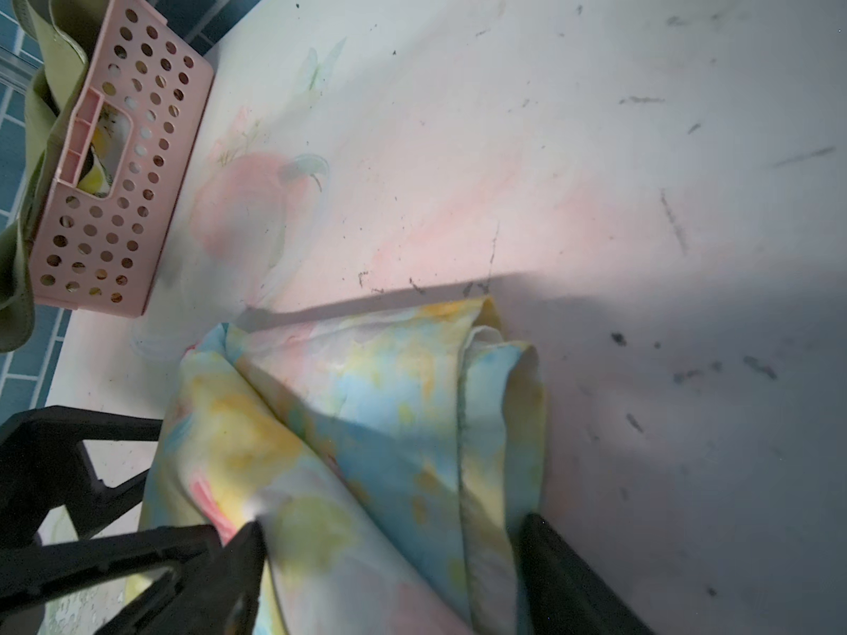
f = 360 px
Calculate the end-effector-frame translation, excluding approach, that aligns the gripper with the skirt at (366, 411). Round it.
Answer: left 1cm / up 2cm
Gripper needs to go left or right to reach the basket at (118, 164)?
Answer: left
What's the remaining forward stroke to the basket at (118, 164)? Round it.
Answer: 26cm
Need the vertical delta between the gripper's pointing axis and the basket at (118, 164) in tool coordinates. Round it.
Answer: up 7cm
